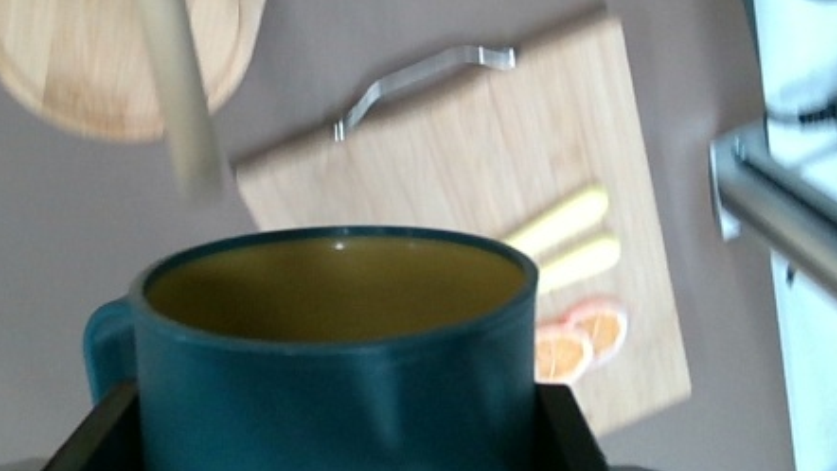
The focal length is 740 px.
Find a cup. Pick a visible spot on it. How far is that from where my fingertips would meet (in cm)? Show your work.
Where the fingertips would meet: pixel (342, 432), depth ≈ 16.4 cm
Cup: pixel (334, 375), depth ≈ 10.9 cm
Ahead = object depth - fingertip depth = 10.9 - 16.4 = -5.5 cm
Right of the fingertips ≈ 0.2 cm
Down from the fingertips ≈ -2.9 cm
Distance = √(ahead² + right² + down²) = √((-5.5)² + 0.2² + (-2.9)²) = 6.2 cm
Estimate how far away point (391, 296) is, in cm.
17.3
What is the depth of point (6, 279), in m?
0.42
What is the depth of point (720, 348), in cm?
58.7
